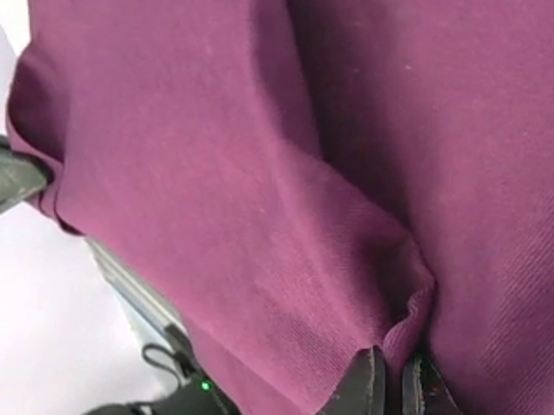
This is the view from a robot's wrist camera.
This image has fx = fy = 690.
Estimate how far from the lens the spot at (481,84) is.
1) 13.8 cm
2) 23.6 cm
1
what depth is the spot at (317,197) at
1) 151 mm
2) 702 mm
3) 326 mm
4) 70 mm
1
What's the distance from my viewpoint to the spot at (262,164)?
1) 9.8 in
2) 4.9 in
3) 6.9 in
3
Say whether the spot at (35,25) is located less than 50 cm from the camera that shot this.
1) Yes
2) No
1
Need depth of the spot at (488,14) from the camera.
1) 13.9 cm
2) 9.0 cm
1
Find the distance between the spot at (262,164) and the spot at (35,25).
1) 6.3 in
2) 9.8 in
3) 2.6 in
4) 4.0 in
1
